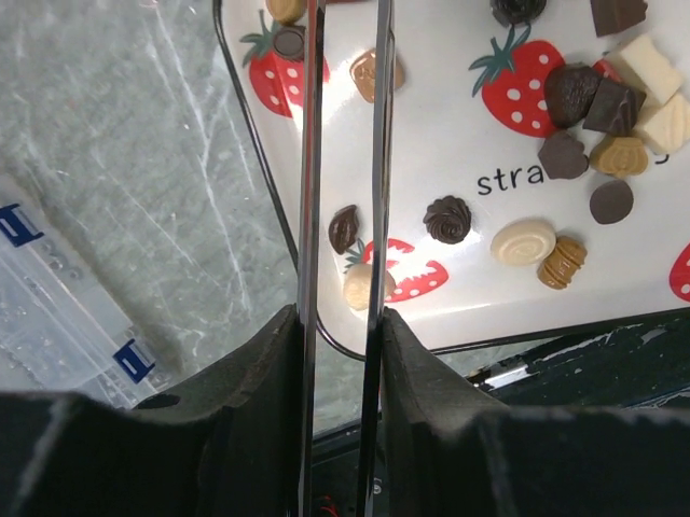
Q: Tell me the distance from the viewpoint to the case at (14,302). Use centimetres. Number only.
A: 31.9
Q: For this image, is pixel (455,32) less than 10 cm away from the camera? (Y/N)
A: N
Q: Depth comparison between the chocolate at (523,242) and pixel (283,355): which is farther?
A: chocolate at (523,242)
